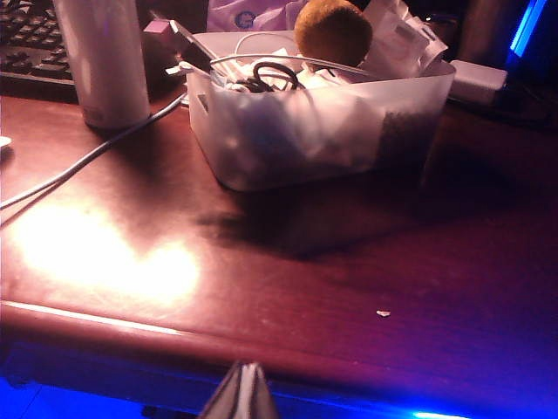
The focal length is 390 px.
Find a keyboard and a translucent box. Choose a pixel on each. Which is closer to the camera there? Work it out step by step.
Keyboard: pixel (33, 58), depth ≈ 45.2 cm
Translucent box: pixel (274, 139), depth ≈ 30.4 cm
Comparison: 30.4 < 45.2
Closer to the camera: translucent box
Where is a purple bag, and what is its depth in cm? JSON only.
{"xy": [237, 15], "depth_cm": 52.4}
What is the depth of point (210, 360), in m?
0.210
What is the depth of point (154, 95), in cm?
46.5
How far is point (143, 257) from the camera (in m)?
0.263
